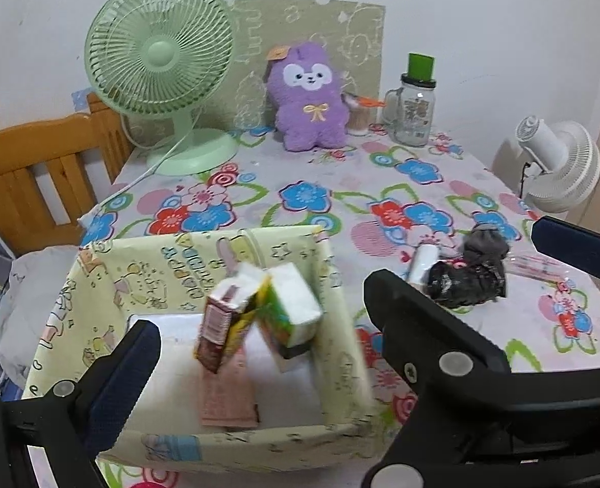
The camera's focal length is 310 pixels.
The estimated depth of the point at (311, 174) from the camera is 49.3 cm.
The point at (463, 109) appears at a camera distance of 70.6 cm.
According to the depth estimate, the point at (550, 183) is 65.7 cm from the camera.
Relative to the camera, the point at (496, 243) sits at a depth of 32.3 cm.
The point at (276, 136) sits 61.5 cm from the camera.
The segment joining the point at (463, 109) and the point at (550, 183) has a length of 32.7 cm.
